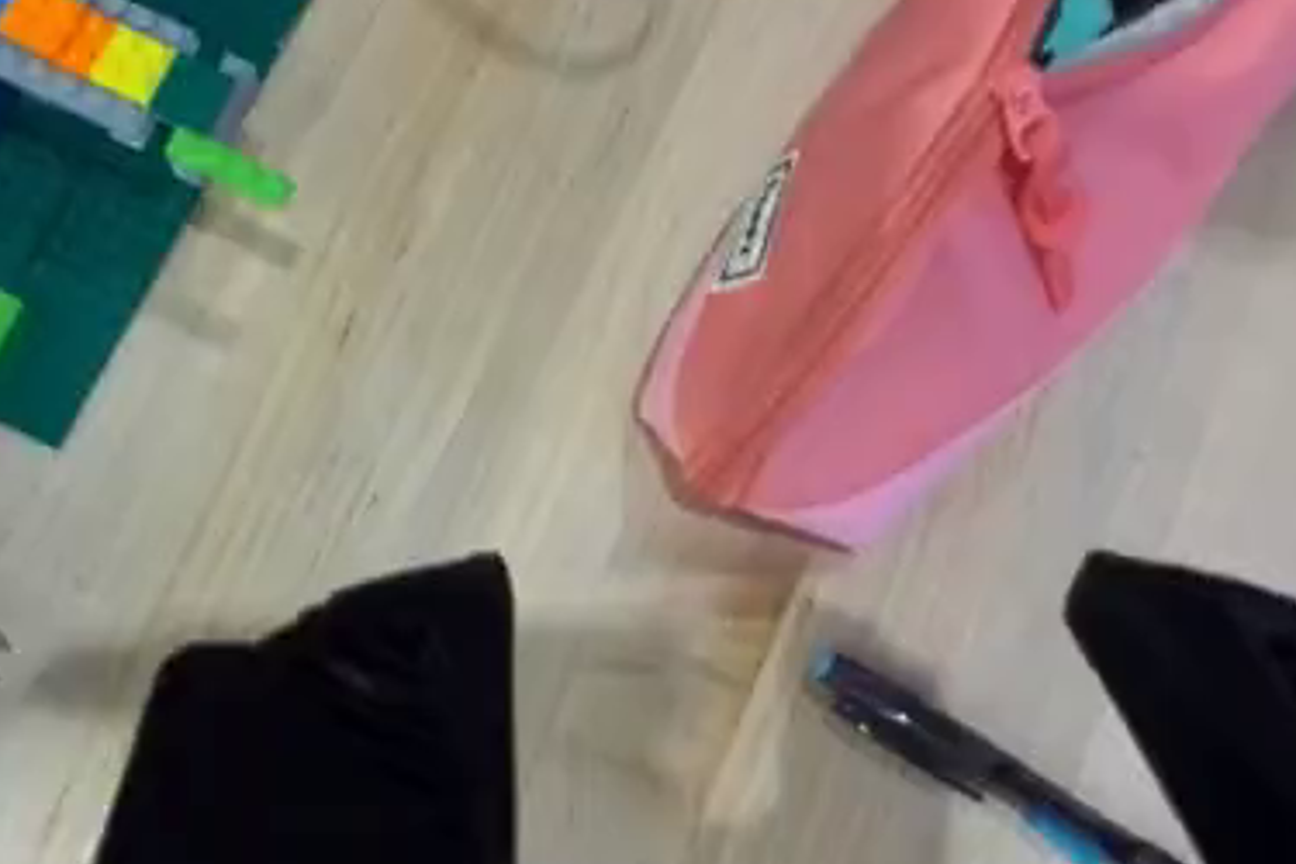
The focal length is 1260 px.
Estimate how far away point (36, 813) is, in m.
0.330
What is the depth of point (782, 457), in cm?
30.7
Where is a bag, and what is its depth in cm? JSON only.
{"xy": [934, 250], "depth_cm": 28.5}
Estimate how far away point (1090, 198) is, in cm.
30.7
